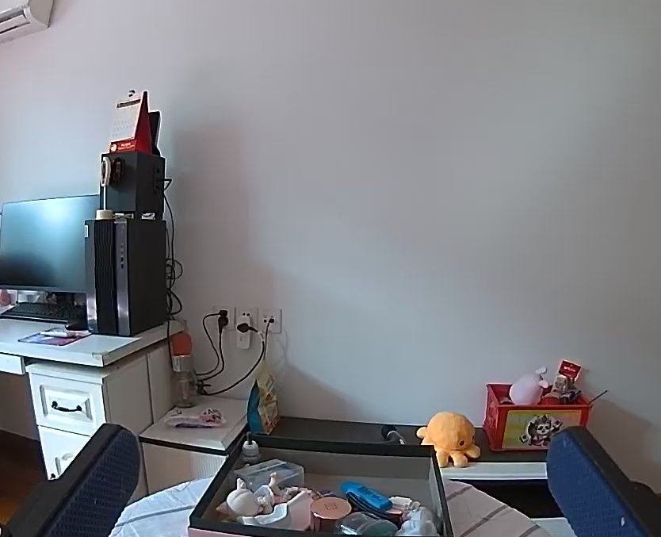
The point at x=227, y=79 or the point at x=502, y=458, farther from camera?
The point at x=227, y=79

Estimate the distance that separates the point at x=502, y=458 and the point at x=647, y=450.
0.75 m

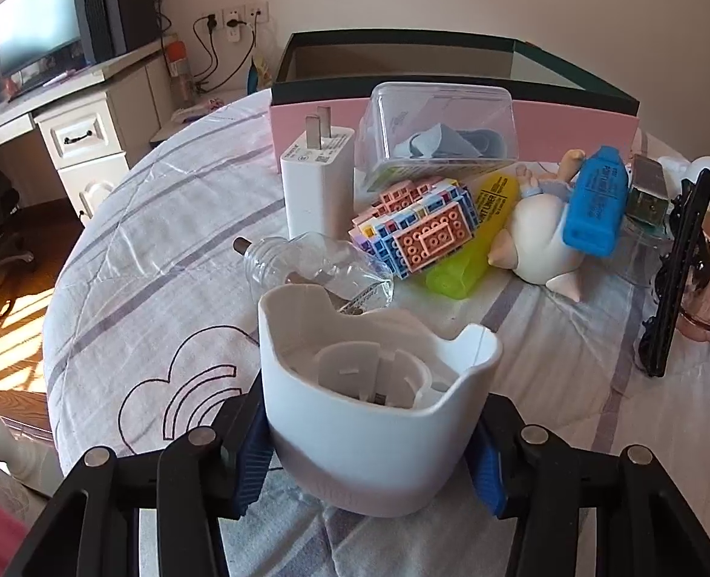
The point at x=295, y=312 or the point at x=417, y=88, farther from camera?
The point at x=417, y=88

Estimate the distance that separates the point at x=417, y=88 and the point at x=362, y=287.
0.07 m

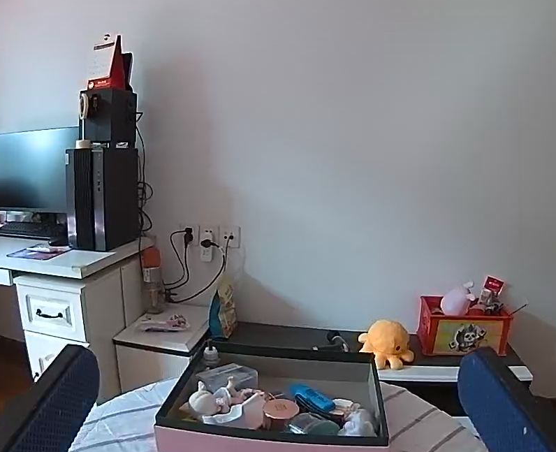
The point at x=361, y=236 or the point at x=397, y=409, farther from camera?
The point at x=361, y=236

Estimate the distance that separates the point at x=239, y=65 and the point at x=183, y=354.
1.11 m

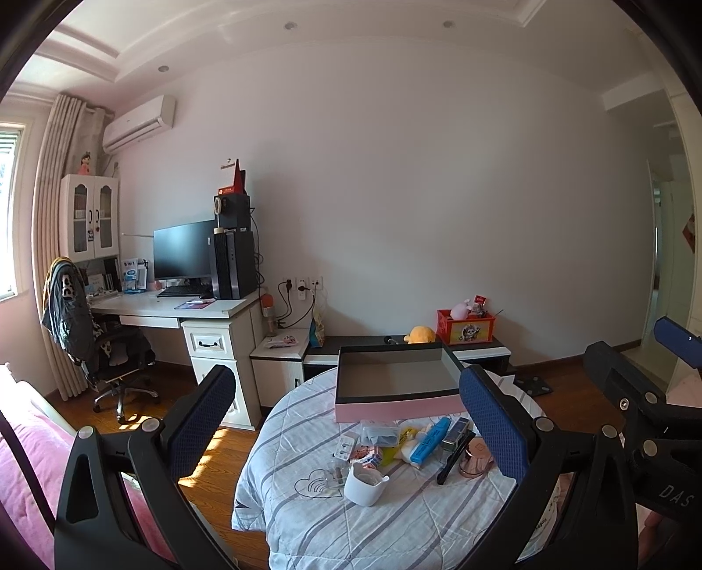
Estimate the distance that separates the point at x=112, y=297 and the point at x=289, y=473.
2.14 m

